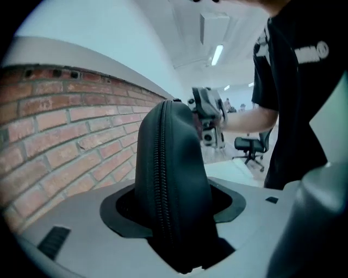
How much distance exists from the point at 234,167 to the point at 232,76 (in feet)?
15.036

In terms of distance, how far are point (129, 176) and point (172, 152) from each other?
394 millimetres

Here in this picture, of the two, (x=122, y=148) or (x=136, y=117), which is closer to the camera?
(x=122, y=148)

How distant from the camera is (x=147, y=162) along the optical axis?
0.092 meters

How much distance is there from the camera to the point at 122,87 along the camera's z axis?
41.8cm

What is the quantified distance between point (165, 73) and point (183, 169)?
4.067 feet

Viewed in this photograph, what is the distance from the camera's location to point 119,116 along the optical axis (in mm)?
383

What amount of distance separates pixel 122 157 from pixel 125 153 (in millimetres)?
26

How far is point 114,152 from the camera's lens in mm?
324

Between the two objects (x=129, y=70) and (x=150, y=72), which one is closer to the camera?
(x=129, y=70)

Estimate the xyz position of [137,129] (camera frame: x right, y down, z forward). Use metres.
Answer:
(-0.231, -0.058, 0.507)

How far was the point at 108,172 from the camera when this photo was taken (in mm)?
272

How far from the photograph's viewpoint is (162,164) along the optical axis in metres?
0.087

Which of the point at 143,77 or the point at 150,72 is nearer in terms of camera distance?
the point at 143,77

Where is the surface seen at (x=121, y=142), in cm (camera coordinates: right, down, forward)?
(-25.9, 2.6, 37.0)

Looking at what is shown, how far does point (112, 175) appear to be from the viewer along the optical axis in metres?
0.285

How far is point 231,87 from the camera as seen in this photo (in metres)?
3.301
